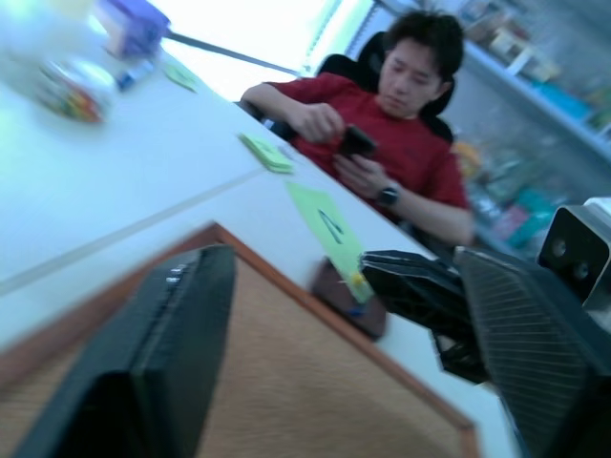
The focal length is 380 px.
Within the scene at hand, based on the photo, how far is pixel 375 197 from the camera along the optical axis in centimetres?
84.8

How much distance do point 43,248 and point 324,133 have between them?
679mm

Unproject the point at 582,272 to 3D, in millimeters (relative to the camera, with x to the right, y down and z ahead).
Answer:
(122, 18, 163)

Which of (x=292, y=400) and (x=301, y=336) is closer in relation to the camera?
(x=292, y=400)

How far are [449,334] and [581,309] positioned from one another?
139 millimetres

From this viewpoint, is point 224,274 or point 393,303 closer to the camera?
point 224,274

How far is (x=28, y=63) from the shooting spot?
0.36m

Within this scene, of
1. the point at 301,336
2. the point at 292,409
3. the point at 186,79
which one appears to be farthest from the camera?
the point at 186,79

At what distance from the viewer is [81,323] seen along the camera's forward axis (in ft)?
0.64

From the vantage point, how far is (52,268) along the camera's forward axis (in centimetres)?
22.4

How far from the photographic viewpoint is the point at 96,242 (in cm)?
26.0

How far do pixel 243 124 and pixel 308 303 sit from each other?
429 millimetres

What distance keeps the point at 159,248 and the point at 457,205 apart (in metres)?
0.88

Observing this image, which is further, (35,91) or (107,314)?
(35,91)

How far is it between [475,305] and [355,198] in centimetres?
65.1

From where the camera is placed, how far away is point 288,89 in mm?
1025

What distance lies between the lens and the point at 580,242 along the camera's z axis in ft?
0.55

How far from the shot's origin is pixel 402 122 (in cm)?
100.1

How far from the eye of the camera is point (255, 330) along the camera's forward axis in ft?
0.88

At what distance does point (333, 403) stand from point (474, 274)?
0.20m

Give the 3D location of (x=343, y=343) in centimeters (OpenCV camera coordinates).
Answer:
(3.2, 9.6, 32.0)

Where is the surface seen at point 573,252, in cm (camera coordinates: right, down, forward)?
(12.2, 1.0, 16.9)

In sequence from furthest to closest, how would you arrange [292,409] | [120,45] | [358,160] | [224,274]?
[358,160] > [120,45] > [292,409] > [224,274]
